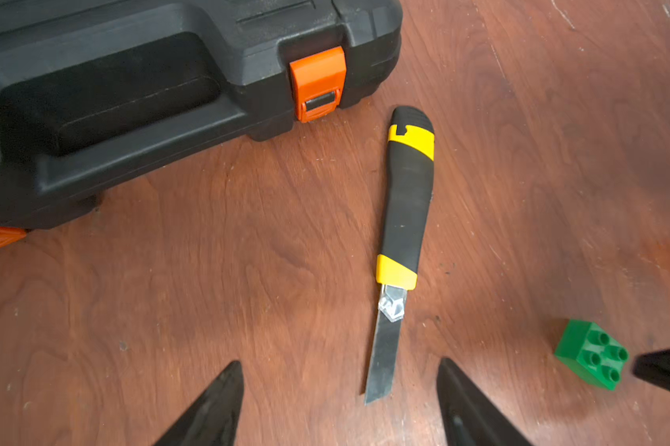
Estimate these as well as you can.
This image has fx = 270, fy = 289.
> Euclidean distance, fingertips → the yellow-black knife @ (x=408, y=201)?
0.135 m.
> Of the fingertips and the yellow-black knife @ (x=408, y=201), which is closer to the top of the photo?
The yellow-black knife @ (x=408, y=201).
